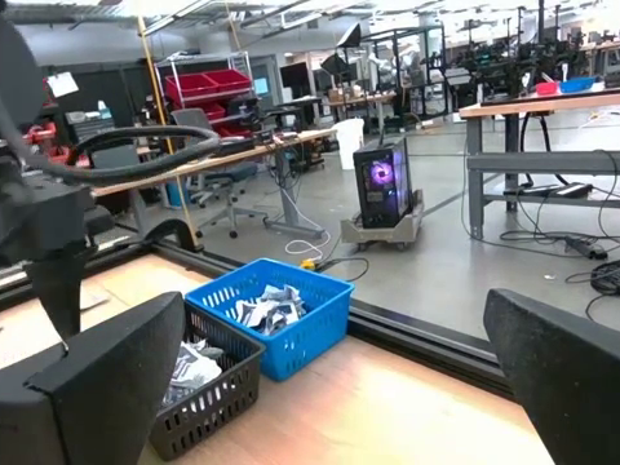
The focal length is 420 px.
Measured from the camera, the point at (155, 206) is 11.7 ft away.
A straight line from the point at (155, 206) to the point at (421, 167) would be 8.0 ft long.
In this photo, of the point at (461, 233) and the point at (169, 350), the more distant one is the point at (461, 233).
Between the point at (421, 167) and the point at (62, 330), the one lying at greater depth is the point at (421, 167).
